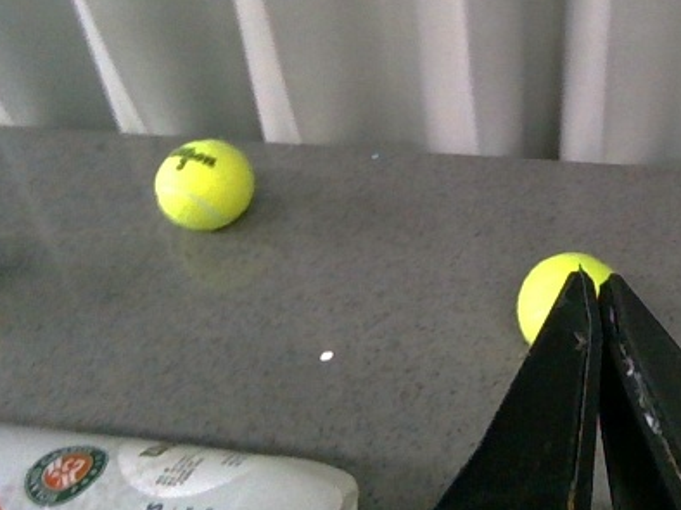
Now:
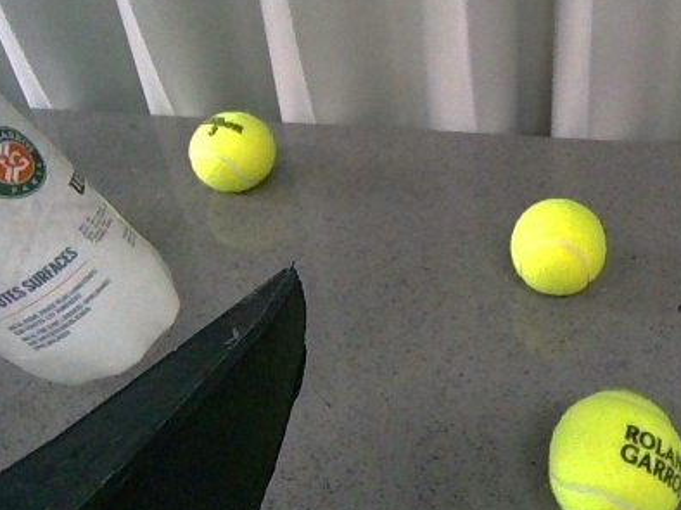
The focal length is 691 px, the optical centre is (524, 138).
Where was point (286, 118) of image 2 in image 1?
[268, 137]
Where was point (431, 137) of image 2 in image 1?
[428, 161]
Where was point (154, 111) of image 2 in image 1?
[124, 128]
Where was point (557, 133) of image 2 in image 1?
[567, 156]
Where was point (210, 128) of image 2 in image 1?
[178, 161]
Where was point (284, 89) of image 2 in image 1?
[265, 104]
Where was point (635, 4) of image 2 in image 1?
[656, 18]
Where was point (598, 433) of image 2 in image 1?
out of view
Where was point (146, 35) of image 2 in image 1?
[110, 48]
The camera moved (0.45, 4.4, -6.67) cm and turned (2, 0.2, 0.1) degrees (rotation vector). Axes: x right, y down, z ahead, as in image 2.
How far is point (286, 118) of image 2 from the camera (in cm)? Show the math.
In image 1: (268, 137)
Lens distortion: small
With the camera's turn undone = (268, 137) rotated by (-2, -0.2, -0.1) degrees = (265, 162)
Disparity in y = 162 - 118 = 44 px
Pixels from centre = 162 - 138 = 24 px
Depth = (focal length * move down - pixels from centre * move ahead) / disparity = (691 * 4.4 - 24 * (-6.67)) / 44 = (3040.4 - (-160.08)) / 44 = 3200.48 / 44 = 72.7 cm
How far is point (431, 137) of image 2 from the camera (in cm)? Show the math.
In image 1: (428, 161)
Lens distortion: small
With the camera's turn undone = (428, 161) rotated by (-2, -0.2, -0.1) degrees = (425, 185)
Disparity in y = 185 - 137 = 48 px
Pixels from centre = 185 - 138 = 47 px
Depth = (focal length * move down - pixels from centre * move ahead) / disparity = (691 * 4.4 - 47 * (-6.67)) / 48 = (3040.4 - (-313.49)) / 48 = 3353.89 / 48 = 69.9 cm
